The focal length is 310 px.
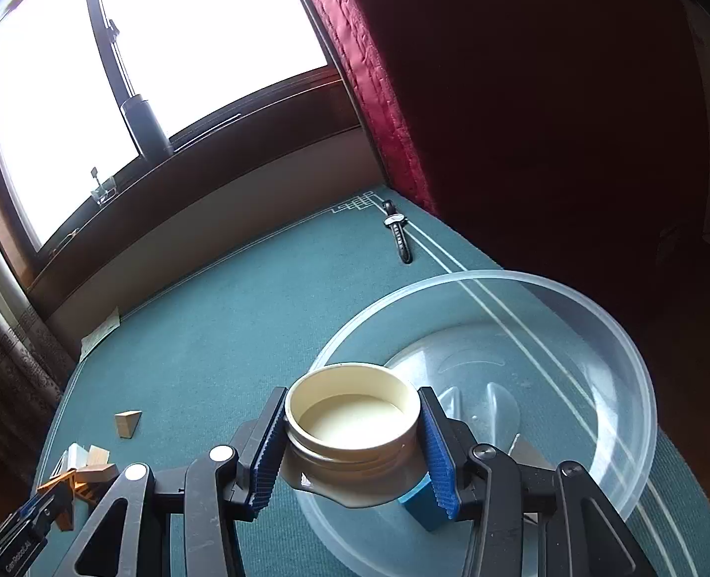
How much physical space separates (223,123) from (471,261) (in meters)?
0.55

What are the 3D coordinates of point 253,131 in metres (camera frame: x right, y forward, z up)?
(-0.200, 0.527, 0.316)

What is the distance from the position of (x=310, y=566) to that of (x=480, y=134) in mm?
488

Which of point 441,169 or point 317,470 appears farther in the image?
point 441,169

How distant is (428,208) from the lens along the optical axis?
1.405 ft

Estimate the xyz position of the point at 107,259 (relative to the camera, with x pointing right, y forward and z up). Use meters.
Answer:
(-0.586, 0.548, 0.083)

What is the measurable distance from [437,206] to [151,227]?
1.896 feet

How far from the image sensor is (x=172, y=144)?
0.55 m

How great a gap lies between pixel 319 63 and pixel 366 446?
0.81m

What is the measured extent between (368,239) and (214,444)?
0.31 m

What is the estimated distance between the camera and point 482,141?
0.36 m

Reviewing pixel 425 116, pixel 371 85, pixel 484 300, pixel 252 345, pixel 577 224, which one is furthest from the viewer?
pixel 577 224

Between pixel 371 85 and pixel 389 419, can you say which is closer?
pixel 389 419

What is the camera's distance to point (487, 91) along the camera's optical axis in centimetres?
32.9

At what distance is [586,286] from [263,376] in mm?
673

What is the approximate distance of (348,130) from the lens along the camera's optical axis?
569mm

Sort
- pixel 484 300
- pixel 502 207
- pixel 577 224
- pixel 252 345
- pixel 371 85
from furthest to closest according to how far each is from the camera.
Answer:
pixel 577 224 > pixel 502 207 > pixel 371 85 > pixel 252 345 > pixel 484 300

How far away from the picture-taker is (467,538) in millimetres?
113

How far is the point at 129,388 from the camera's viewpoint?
1.068ft

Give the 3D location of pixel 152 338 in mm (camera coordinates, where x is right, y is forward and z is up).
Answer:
(-327, 411, -74)

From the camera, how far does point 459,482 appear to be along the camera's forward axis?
0.206ft

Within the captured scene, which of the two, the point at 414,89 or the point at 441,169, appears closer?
the point at 414,89

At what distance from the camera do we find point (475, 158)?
1.231 ft
